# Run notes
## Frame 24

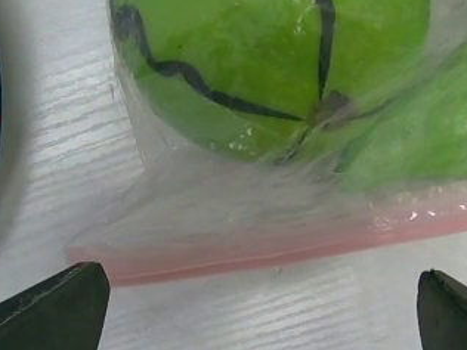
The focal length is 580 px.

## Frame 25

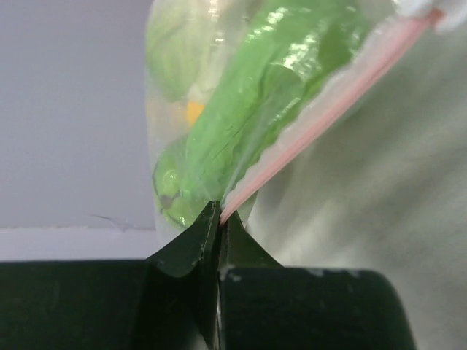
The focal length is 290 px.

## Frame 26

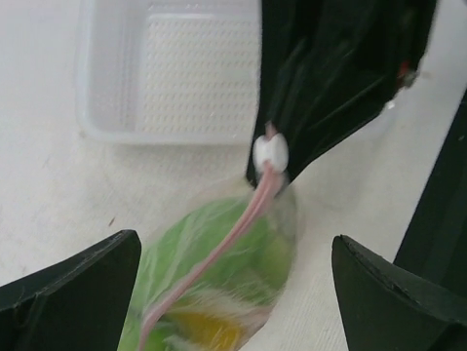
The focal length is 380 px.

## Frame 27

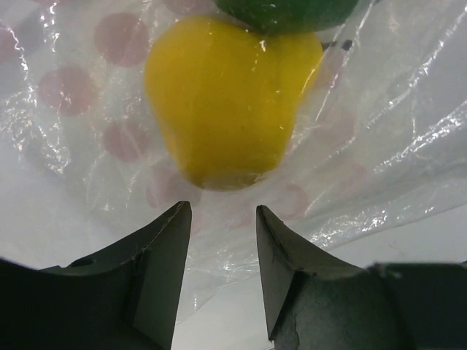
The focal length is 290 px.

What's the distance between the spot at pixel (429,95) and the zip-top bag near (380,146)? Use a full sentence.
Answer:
The actual distance between the spot at pixel (429,95) and the zip-top bag near (380,146) is close to 4.1 cm.
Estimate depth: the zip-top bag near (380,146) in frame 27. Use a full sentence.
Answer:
Measured from the camera, the zip-top bag near (380,146) in frame 27 is 19.4 cm away.
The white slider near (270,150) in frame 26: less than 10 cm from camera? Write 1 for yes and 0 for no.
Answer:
0
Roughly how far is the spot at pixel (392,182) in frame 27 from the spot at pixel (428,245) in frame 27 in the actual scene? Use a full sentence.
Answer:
The spot at pixel (392,182) in frame 27 and the spot at pixel (428,245) in frame 27 sit about 8.9 cm from each other.
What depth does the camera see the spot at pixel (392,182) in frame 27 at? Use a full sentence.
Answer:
The camera sees the spot at pixel (392,182) in frame 27 at a depth of 21.2 cm.
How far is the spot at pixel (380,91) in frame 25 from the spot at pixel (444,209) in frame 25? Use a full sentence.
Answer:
Measured in 3D, the distance from the spot at pixel (380,91) in frame 25 to the spot at pixel (444,209) in frame 25 is 6.5 cm.
